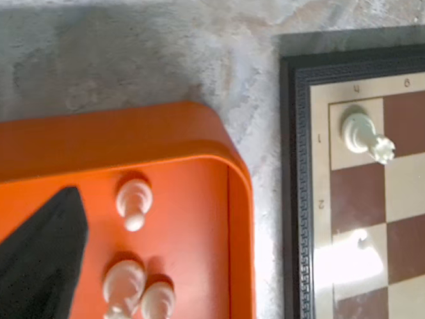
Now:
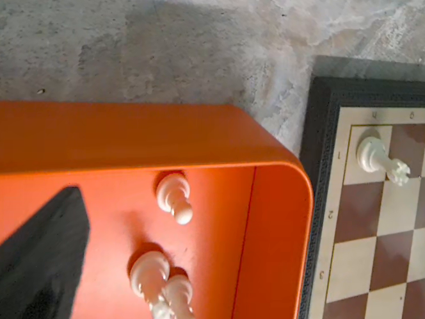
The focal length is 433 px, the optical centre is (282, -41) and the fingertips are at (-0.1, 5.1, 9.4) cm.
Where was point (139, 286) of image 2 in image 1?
[108, 299]
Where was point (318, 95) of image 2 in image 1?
[286, 76]
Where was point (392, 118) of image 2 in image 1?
[381, 90]
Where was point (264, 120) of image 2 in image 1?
[231, 111]
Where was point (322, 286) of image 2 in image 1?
[327, 282]
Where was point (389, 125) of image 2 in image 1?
[378, 98]
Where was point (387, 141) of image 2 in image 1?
[378, 115]
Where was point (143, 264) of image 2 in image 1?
[113, 275]
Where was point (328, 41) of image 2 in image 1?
[293, 16]
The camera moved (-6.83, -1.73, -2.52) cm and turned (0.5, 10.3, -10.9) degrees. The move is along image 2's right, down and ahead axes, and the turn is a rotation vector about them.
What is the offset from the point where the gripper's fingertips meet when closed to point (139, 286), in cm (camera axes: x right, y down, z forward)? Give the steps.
Match in image 1: (108, 299)
Lens distortion: small
Corrected for the turn = (108, 299) rotated by (-0.5, -10.3, 10.9) degrees = (-64, 292)
Shift in x = -64 − 139 = -203 px
Pixels from centre = -64 − 282 = -346 px
Depth = (focal length × move right − pixels from centre × move ahead) / shift = (433 × (-6.83) − (-346) × (-2.52)) / (-203) = (-2957.39 − 871.92) / (-203) = -3829.31 / (-203) = 18.9 cm
Right of the camera ≈ -6.2 cm
Down from the camera ≈ 13.3 cm
From the fingertips = (right, down, depth) − fingertips = (-6.2, 13.3, 18.9) − (-0.1, 5.1, 9.4) = (-6.1, 8.2, 9.5) cm
Would closing now pinch that exact spot? no
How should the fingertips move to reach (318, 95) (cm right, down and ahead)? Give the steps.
Match in image 1: (286, 76)
Lens distortion: small
Corrected for the turn = (286, 76) rotated by (-0.5, -10.3, 10.9) degrees = (185, 73)
Shift in x = 185 − 318 = -133 px
Pixels from centre = 185 − 282 = -97 px
Depth = (focal length × move right − pixels from centre × move ahead) / shift = (433 × (-6.83) − (-97) × (-2.52)) / (-133) = (-2957.39 − 244.44) / (-133) = -3201.83 / (-133) = 24.1 cm
Right of the camera ≈ 2.0 cm
Down from the camera ≈ 7.0 cm
From the fingertips = (right, down, depth) − fingertips = (2.0, 7.0, 24.1) − (-0.1, 5.1, 9.4) = (2.1, 1.9, 14.7) cm
Would closing now pinch that exact spot? no
